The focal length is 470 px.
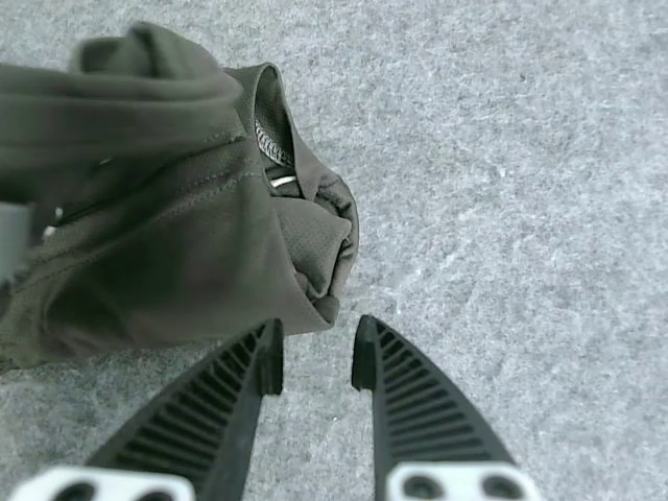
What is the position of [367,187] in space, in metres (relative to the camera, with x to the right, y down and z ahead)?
(0.017, -0.025, 0.199)

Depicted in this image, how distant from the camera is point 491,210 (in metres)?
0.19

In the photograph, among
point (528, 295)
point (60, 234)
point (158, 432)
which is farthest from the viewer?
point (528, 295)

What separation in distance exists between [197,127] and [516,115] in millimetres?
131

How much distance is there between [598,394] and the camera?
0.17 m

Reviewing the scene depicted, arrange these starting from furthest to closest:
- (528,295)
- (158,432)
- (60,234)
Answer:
(528,295), (60,234), (158,432)

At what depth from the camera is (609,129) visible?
18.8 centimetres

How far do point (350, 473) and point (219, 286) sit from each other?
8.9 cm

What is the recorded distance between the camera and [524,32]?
0.20m

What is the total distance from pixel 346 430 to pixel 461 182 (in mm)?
109

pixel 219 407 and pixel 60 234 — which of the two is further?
pixel 60 234

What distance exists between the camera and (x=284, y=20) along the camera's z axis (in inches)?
8.75

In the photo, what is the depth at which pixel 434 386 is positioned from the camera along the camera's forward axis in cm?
10.0

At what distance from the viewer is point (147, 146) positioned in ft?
0.43

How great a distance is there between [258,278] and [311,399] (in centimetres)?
6.7

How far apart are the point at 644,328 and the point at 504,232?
0.06 meters

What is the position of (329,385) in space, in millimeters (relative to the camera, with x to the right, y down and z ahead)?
(1, 55, 186)

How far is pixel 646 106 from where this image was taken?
7.35 inches

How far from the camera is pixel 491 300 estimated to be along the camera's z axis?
7.19 inches

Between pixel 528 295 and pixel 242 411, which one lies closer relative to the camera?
pixel 242 411

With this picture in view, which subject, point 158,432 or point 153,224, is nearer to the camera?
point 158,432

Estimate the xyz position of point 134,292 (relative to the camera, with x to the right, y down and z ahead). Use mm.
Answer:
(-62, 15, 153)

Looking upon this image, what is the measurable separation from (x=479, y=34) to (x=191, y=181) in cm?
14.3
